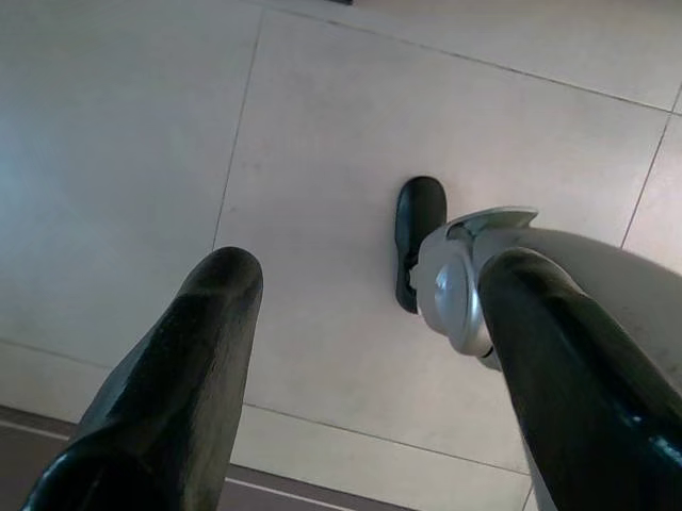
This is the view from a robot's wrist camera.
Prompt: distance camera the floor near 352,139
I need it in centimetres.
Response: 58.8 cm.

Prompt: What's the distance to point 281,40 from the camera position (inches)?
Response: 22.5 in.

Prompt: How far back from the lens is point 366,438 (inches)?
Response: 26.0 in.

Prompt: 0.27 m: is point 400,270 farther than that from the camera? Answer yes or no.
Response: Yes.

